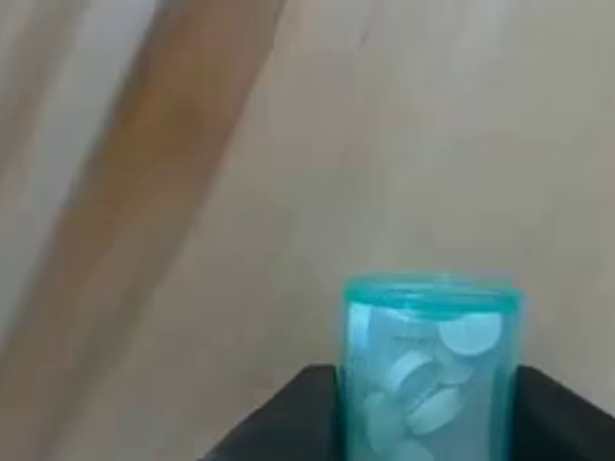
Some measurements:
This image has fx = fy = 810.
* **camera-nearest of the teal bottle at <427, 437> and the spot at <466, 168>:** teal bottle at <427, 437>
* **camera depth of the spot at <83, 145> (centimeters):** 10.4
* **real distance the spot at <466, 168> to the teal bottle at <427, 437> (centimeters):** 4.6
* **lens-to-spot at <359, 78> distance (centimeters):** 11.4
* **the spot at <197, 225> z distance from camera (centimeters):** 11.0
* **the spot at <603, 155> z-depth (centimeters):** 12.8
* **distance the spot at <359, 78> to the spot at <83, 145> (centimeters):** 3.8
